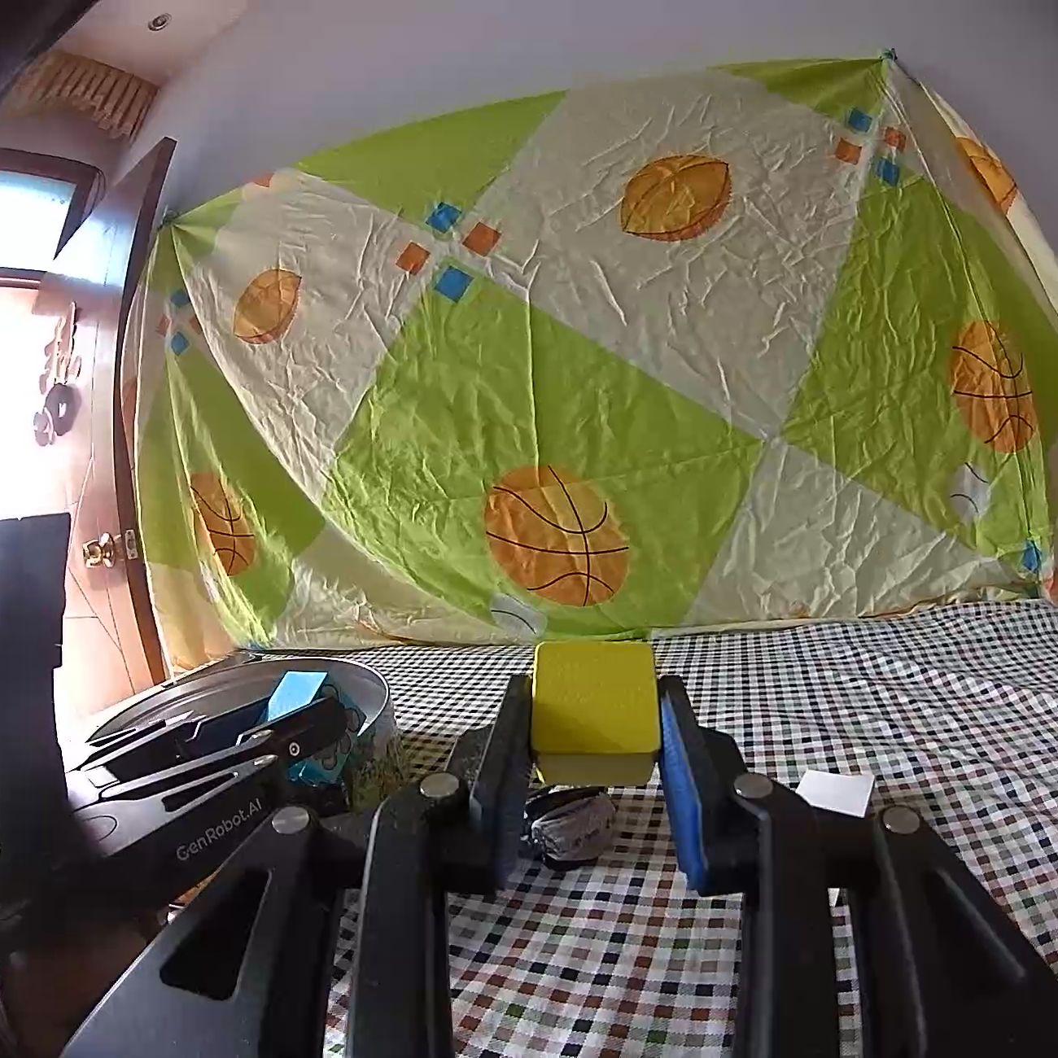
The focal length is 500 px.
If the gripper is at the image centre, which way, right or left, must it move in the image to reach the blue brick at x=295, y=691?
A) left B) right

A) left

If this image were projected onto a see-through screen, is the blue brick at x=295, y=691 on the right or left for viewers on the projector's side?
A) left B) right

A) left

Flicking between left and right images of a stereo camera here, which would appear to jump less: the blue brick at x=295, y=691 or the yellow block at x=595, y=699?
A) the yellow block B) the blue brick

B) the blue brick

